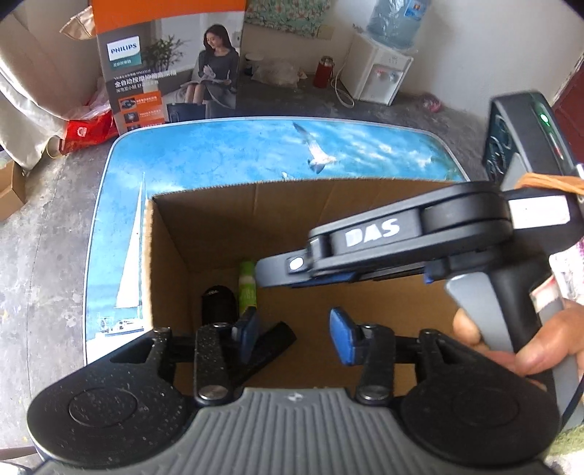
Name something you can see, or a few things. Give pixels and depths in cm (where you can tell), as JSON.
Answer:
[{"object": "pale wall", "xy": [492, 33]}, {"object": "red flask", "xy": [324, 71], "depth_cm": 127.8}, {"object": "white water dispenser", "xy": [379, 73]}, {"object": "tall printed carton", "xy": [168, 69], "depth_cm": 66.2}]

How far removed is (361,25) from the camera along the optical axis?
1114 millimetres

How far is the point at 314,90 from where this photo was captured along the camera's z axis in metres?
1.337

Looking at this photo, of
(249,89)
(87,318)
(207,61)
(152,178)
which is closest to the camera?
(87,318)

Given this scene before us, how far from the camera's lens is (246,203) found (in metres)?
0.194

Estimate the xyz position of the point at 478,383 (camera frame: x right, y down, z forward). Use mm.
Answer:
(51, 37, 55)

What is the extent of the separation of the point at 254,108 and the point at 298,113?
0.213m

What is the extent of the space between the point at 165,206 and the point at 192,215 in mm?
23

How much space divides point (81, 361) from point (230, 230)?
731mm

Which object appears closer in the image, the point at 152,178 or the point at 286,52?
the point at 152,178

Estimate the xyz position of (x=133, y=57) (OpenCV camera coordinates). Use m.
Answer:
(-0.488, -0.580, 0.564)

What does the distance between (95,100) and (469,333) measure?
4.505 feet

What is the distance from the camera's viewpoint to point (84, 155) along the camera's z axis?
2.785 feet

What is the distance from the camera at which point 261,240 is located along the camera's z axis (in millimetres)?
244

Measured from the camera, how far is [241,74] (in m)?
1.282

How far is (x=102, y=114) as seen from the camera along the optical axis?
0.787m

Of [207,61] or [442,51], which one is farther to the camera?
[442,51]

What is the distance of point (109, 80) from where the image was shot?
1.940 feet
